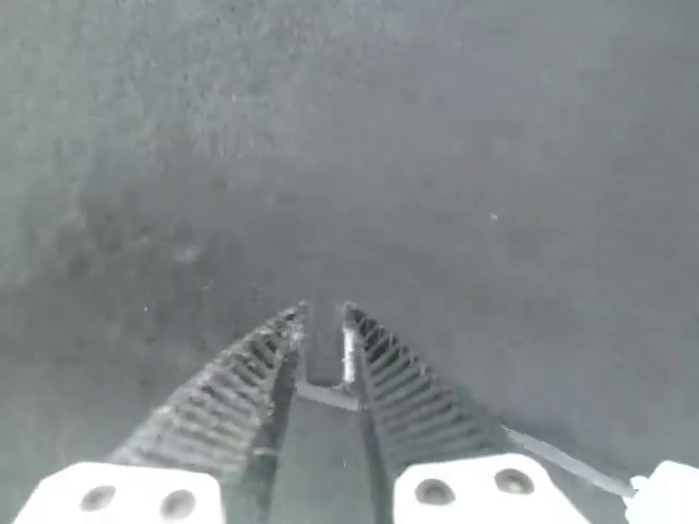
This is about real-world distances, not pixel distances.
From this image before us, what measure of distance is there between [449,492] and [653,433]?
133mm

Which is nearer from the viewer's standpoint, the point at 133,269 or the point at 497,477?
the point at 497,477

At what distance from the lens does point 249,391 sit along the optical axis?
98 mm

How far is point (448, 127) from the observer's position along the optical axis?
0.473 ft

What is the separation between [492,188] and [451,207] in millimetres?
13

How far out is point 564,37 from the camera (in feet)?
0.45

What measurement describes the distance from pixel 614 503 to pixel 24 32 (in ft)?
0.79

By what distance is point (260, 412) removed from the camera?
93mm

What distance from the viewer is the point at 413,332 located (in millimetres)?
161

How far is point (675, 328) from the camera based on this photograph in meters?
0.16

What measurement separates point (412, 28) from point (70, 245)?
0.392 ft

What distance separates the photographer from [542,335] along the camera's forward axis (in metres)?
0.16

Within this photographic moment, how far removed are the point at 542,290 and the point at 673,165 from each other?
53mm

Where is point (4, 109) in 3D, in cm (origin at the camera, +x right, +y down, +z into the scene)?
(-10.1, -4.4, 14.0)

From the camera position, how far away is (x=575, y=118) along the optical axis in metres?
0.14

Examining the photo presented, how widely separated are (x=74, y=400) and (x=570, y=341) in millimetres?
165

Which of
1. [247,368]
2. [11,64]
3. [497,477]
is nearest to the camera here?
[497,477]

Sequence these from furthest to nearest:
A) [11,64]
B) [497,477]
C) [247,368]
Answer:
[11,64] > [247,368] > [497,477]

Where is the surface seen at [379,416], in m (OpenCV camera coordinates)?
(0.004, 0.028, 0.091)

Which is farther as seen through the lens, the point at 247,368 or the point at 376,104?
the point at 376,104

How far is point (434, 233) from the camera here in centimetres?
15.2

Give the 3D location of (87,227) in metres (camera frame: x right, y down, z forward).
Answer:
(-0.082, -0.011, 0.150)
